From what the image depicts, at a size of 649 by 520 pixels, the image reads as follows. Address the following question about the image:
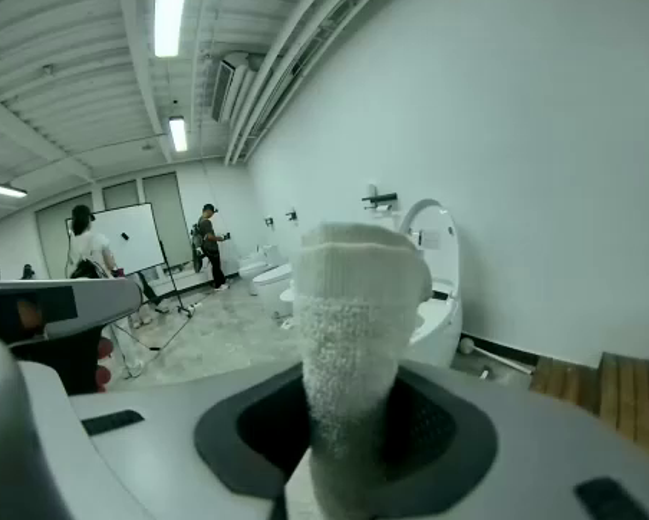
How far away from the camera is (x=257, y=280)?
2268 millimetres

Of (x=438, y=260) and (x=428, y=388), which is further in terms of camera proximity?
(x=438, y=260)

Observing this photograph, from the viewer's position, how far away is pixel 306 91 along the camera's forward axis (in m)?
1.996

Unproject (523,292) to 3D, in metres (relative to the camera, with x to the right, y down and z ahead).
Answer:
(1.031, 0.182, 0.868)

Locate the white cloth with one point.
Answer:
(348, 319)

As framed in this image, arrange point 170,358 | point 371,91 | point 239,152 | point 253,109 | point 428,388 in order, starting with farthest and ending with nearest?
point 239,152, point 253,109, point 170,358, point 371,91, point 428,388

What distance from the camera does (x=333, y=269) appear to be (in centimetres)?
7.3

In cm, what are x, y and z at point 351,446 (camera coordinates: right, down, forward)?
(0.9, 7.8, 7.5)

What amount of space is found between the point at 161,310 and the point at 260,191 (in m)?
2.763

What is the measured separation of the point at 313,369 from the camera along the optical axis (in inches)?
2.99

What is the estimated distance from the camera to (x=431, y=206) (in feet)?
3.644

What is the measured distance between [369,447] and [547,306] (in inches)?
51.26

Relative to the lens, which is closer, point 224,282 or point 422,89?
point 422,89

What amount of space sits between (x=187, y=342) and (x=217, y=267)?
6.138ft

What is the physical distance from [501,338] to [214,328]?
2707mm

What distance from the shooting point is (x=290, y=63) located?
1.709 metres

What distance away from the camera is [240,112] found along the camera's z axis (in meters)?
2.519

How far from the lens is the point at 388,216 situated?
4.930 feet
